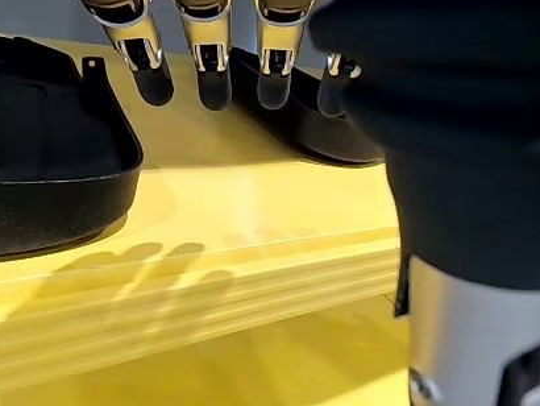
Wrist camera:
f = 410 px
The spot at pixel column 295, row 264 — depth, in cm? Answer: 24.1
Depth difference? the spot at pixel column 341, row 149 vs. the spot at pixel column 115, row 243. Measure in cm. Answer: 14.8
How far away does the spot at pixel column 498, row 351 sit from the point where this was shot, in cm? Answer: 6.7
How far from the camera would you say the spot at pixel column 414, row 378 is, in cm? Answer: 7.9
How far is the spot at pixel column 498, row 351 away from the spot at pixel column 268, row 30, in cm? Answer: 12.0
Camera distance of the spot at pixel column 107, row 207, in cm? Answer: 19.9
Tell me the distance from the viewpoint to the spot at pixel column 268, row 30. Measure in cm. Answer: 14.6
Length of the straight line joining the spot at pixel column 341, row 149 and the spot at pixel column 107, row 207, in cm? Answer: 22.0
